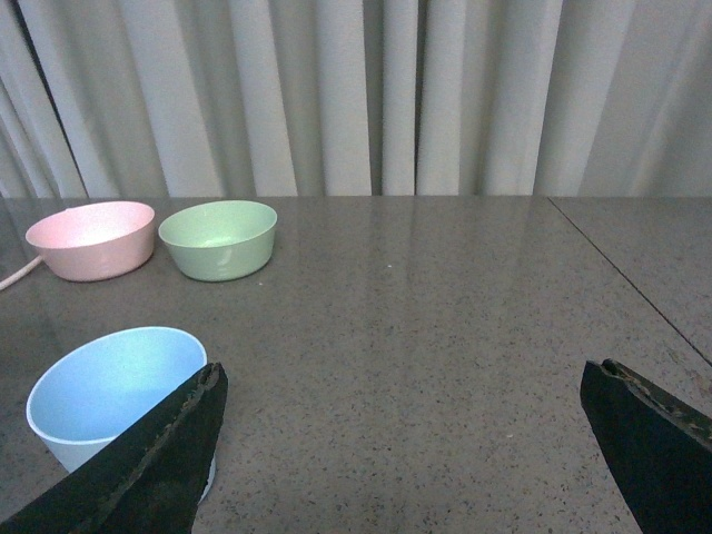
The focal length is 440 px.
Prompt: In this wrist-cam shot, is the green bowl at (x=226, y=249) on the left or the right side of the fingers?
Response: left

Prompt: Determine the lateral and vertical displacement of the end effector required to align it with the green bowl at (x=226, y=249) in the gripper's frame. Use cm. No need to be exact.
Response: 13cm left; 12cm down

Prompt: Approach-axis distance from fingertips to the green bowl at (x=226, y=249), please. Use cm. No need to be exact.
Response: 29cm

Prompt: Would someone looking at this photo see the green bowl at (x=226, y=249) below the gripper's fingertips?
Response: no

